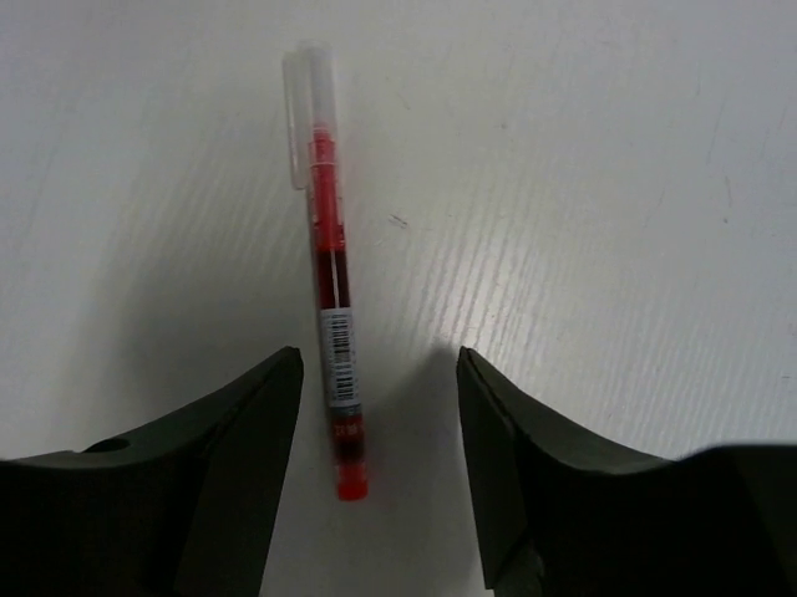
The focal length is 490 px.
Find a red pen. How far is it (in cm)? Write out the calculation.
Position in the image: (308, 65)
Edges: (305, 42), (344, 498)
Apparent size = √((344 - 305)² + (498 - 42)²) = 458 px
True size ≈ 14.5 cm
Depth = focal length · true size / apparent size = 490 · 14.5 / 458 = 15.5 cm
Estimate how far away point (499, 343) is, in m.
0.158
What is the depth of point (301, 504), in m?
0.150
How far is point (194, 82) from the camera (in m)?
0.154
